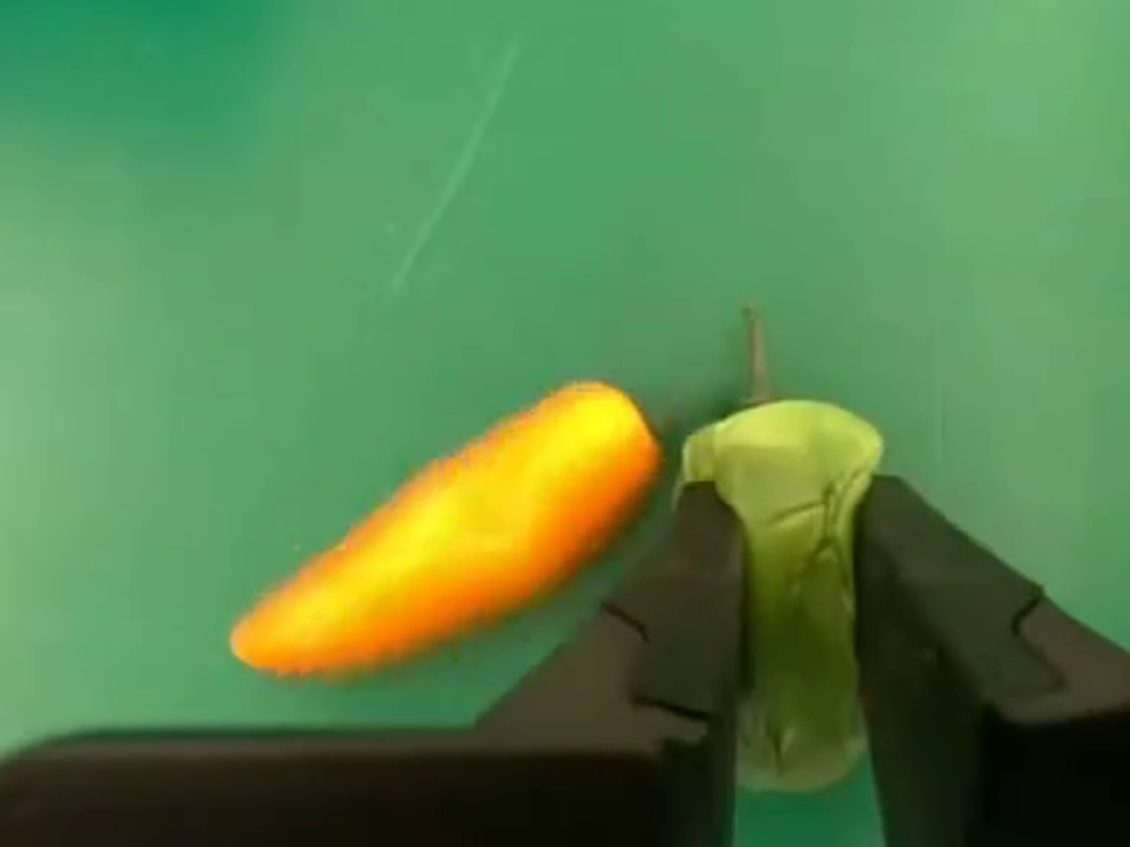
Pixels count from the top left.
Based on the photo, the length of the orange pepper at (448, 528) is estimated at 53 millimetres.
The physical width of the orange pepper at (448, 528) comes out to 20 millimetres.
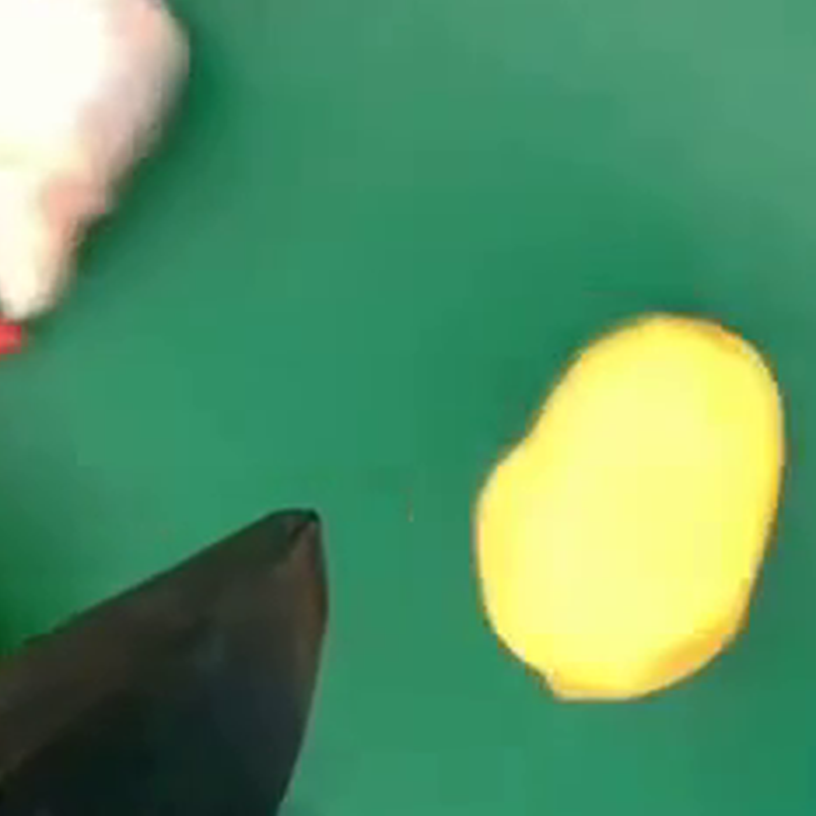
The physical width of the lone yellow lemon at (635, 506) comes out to 54 millimetres.
